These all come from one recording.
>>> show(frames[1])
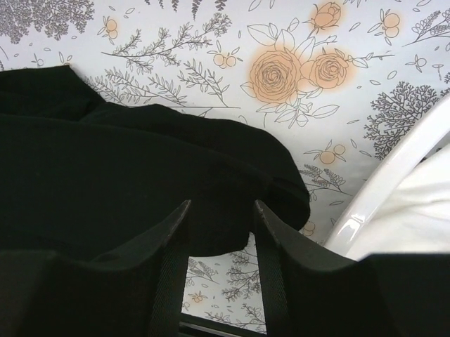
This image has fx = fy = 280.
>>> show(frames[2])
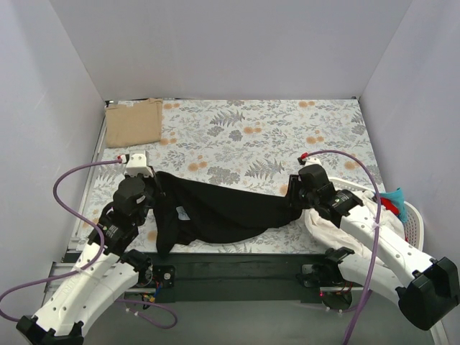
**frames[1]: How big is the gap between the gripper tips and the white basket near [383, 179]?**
82 millimeters away.

